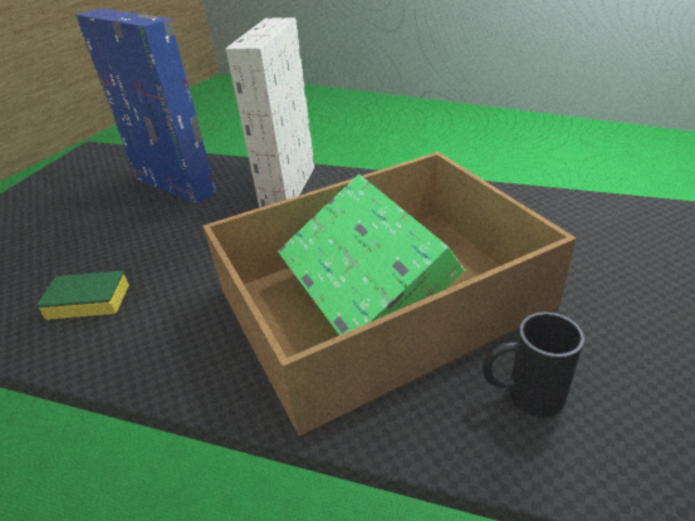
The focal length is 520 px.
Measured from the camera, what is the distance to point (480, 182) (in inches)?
30.39

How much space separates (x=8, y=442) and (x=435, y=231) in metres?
1.607

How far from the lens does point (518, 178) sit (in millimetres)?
2778

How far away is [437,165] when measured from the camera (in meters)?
0.862

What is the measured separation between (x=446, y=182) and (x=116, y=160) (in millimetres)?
785

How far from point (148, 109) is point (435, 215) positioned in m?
0.549

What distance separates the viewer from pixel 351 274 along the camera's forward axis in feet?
2.159

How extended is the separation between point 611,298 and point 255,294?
52.0 centimetres

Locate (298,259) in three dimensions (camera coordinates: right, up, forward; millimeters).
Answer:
(-69, 2, 729)

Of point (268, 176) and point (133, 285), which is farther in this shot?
point (268, 176)

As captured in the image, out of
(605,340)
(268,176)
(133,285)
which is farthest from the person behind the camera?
(268,176)

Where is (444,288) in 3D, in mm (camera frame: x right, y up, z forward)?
(120, -34, 634)

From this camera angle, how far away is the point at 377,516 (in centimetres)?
139.3

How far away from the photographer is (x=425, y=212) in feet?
2.989

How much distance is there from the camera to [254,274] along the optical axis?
0.807 m

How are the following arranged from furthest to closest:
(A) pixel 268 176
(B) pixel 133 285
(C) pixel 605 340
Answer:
(A) pixel 268 176 > (B) pixel 133 285 > (C) pixel 605 340

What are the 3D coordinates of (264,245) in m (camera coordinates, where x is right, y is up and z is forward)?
(-0.125, 0.023, 0.788)

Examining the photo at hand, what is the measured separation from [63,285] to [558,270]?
0.716m

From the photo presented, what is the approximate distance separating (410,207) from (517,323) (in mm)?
294

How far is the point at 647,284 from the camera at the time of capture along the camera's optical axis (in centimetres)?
74.0

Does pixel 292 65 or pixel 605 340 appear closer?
pixel 605 340

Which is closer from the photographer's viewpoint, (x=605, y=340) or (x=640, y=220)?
(x=605, y=340)

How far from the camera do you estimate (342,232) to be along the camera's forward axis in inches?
27.92
